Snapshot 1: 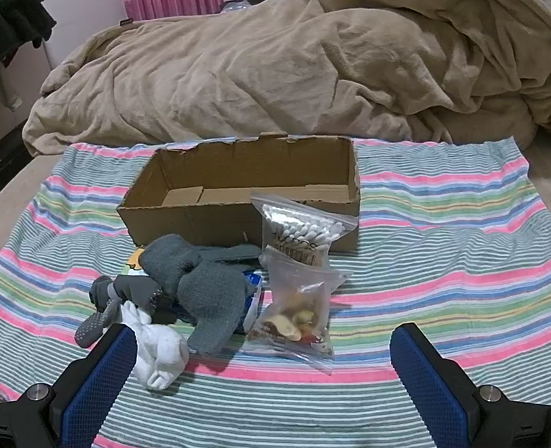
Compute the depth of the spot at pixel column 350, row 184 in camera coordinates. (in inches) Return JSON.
{"result_in": 14.0}
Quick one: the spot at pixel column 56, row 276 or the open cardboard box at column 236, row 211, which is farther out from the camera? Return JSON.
{"result": "spot at pixel column 56, row 276"}
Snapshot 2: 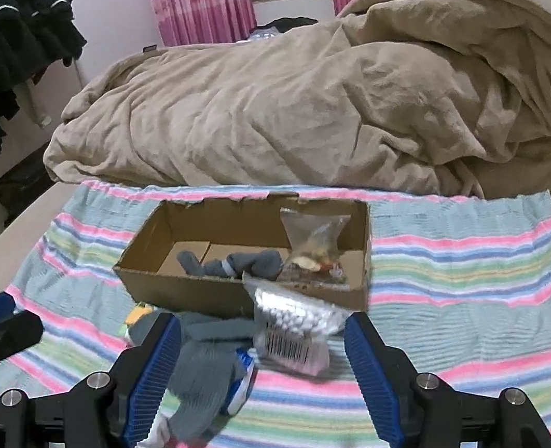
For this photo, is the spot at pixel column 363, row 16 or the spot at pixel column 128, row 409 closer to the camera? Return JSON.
{"result": "spot at pixel column 128, row 409"}
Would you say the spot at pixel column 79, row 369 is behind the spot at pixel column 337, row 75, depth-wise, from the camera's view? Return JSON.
{"result": false}
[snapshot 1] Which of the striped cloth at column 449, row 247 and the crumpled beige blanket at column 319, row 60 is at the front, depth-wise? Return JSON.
{"result": "striped cloth"}
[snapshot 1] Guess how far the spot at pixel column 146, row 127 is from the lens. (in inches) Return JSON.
{"result_in": 21.7}
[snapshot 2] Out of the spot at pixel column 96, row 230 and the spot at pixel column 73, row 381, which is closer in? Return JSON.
{"result": "spot at pixel column 73, row 381"}
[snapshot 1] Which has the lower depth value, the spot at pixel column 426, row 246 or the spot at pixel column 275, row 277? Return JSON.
{"result": "spot at pixel column 275, row 277"}
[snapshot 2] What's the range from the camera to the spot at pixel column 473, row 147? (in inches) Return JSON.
{"result_in": 14.6}
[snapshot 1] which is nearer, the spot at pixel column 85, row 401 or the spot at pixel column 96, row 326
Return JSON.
{"result": "spot at pixel column 85, row 401"}
